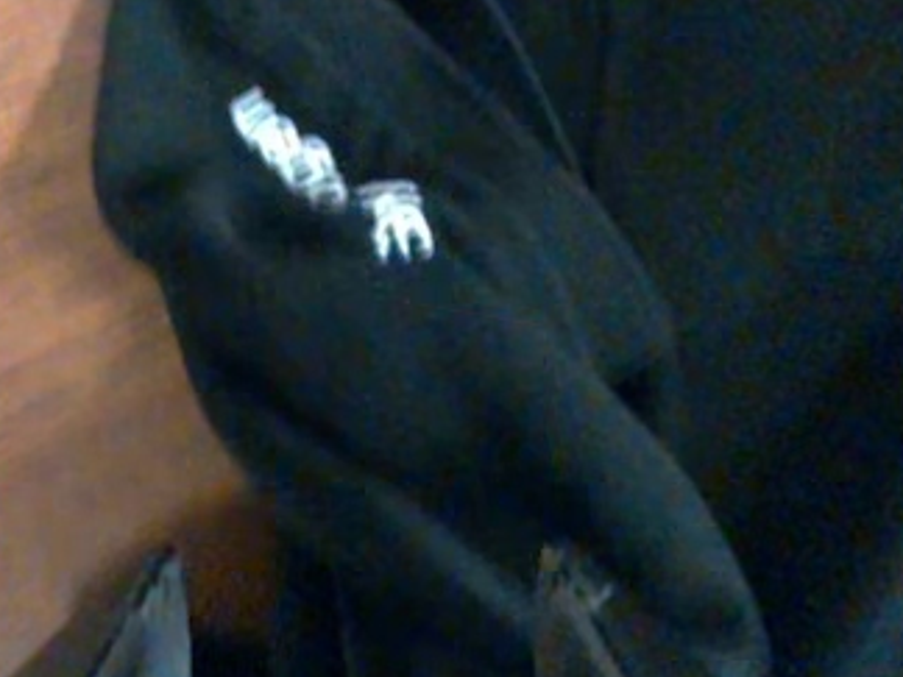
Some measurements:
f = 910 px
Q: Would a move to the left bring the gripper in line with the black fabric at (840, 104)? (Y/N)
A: N
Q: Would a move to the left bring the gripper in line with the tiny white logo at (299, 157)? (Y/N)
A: Y
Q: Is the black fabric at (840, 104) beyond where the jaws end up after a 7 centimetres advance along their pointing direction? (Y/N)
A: Y
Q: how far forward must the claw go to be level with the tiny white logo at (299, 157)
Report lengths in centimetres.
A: Approx. 8.1 centimetres.
